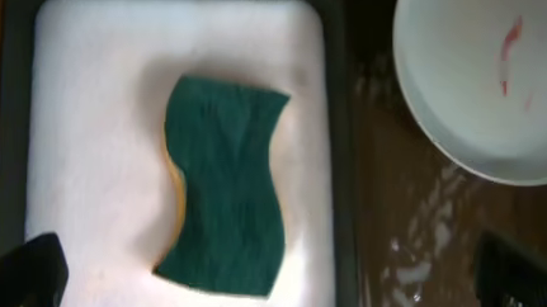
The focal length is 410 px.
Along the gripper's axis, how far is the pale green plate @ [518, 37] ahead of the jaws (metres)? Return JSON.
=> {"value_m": 0.212}
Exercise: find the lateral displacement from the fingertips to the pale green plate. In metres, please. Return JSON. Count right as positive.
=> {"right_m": 0.176}
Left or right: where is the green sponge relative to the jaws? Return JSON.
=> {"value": "left"}
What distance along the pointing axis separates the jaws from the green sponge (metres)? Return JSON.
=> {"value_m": 0.118}
